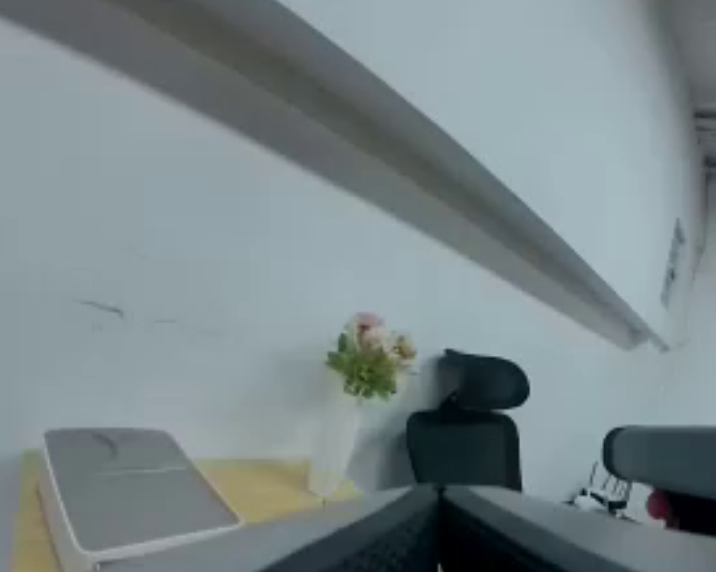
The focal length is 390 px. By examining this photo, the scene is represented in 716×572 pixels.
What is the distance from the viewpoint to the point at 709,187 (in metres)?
2.640

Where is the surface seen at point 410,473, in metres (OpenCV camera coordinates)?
(0.145, 0.574, 1.128)

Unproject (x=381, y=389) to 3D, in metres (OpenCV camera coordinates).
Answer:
(0.041, 0.196, 0.735)

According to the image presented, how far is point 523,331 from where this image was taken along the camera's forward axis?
4.541 ft

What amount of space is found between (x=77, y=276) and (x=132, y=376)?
0.191m

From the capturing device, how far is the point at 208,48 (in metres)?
0.643

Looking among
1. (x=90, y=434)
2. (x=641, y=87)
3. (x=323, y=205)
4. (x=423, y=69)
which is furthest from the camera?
(x=641, y=87)

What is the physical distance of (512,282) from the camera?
4.228ft

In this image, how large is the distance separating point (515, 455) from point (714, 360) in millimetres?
2529

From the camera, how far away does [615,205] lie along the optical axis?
1344 millimetres

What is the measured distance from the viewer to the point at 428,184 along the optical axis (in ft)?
3.258

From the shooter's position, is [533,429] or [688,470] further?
[533,429]

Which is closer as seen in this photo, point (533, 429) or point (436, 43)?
point (436, 43)

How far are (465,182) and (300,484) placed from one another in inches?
32.30

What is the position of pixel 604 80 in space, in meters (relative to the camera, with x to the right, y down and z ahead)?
(0.869, -0.775, 1.174)

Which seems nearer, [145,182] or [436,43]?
[145,182]

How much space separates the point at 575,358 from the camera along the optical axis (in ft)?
5.641

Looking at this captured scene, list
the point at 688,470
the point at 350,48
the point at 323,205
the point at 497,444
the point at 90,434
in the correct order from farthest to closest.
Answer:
the point at 497,444 → the point at 323,205 → the point at 350,48 → the point at 90,434 → the point at 688,470

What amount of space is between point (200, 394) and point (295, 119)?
559 mm

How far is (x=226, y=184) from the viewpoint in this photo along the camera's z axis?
0.713 meters

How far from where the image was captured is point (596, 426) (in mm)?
2102

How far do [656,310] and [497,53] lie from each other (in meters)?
2.022

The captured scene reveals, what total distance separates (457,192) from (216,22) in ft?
2.324
